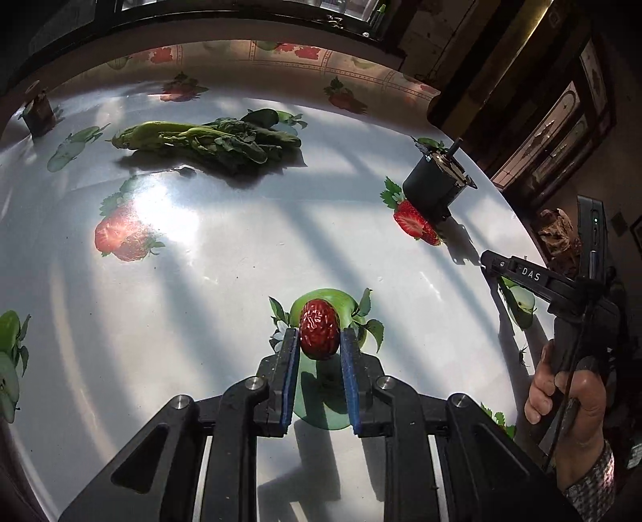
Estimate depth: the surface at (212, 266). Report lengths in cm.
about 15 centimetres
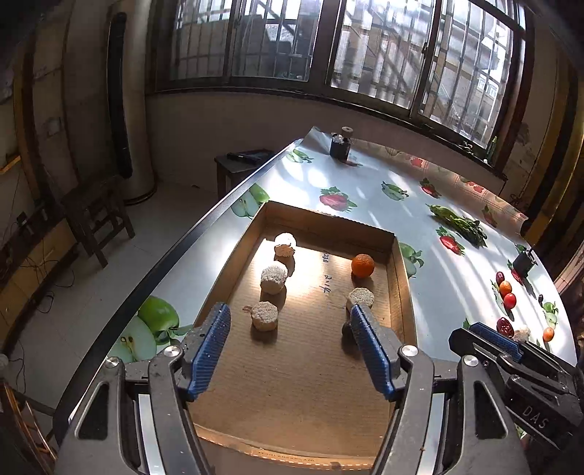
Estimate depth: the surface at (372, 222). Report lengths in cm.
about 39 centimetres
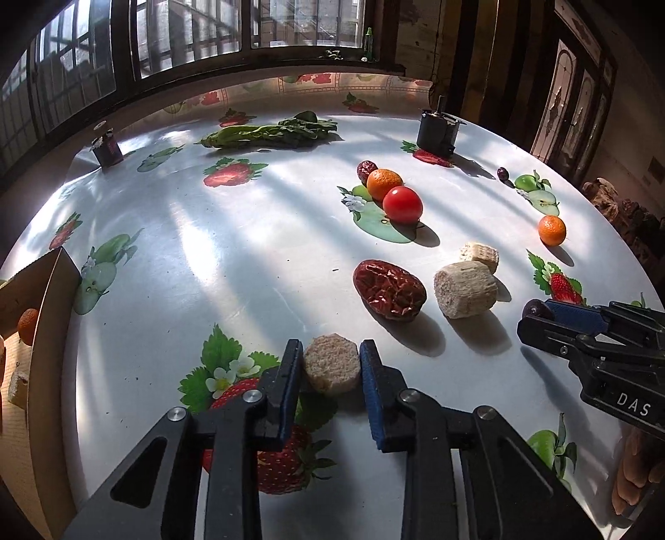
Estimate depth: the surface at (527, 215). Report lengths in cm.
about 24 centimetres
